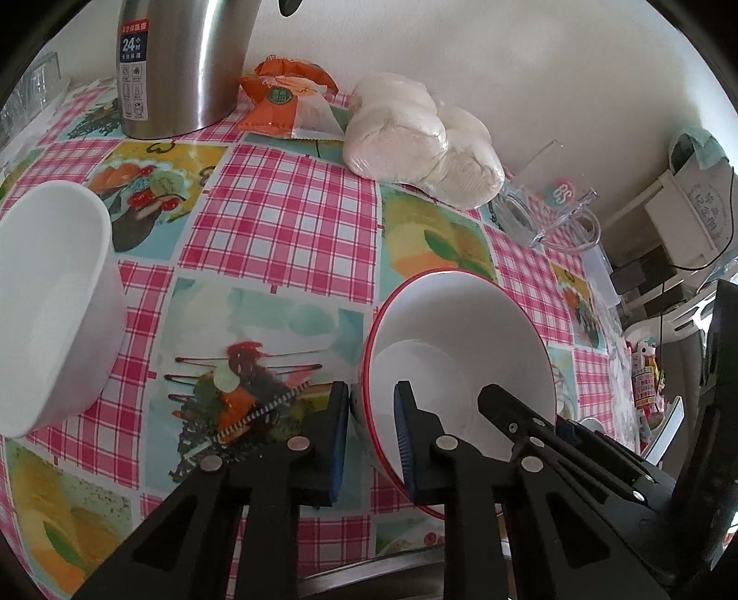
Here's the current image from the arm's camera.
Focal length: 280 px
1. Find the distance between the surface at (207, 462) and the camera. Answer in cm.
~6.5cm
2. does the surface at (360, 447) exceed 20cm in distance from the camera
no
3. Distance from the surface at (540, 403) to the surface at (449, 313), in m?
~0.075m
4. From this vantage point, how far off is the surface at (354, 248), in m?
~0.186m
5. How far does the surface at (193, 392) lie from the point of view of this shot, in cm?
~11.8cm
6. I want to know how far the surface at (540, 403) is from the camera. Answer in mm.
~132mm
